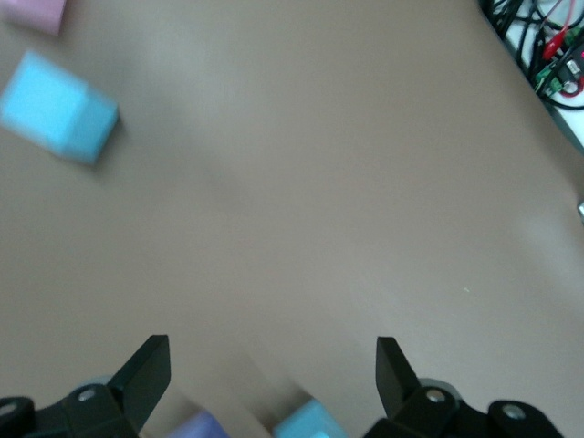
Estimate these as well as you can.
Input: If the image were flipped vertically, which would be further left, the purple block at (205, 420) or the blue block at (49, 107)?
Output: the blue block
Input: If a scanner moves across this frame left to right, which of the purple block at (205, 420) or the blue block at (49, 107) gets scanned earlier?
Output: the blue block
